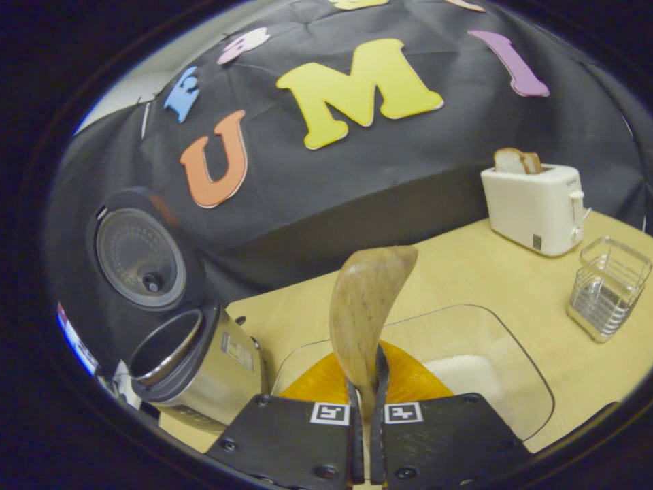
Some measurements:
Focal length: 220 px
Estimate the real-world distance between the white toaster seen at (536, 207) and the wooden spoon seen at (366, 306). Give it in metres. Roughly is fine.
0.38
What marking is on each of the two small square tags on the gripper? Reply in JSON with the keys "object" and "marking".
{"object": "square tags on the gripper", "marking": "black and white blocky pattern"}
Which object, the white toaster seen at (536, 207) or pixel (382, 295), has more distance to the camera?
white toaster seen at (536, 207)
Which one is more in the foreground, pixel (534, 337) or the wooden spoon seen at (366, 306)?
wooden spoon seen at (366, 306)
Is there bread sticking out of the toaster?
Yes, bread is sticking out of the top of the toaster.
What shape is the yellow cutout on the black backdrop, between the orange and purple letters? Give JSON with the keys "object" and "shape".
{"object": "yellow cutout", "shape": "letter M"}
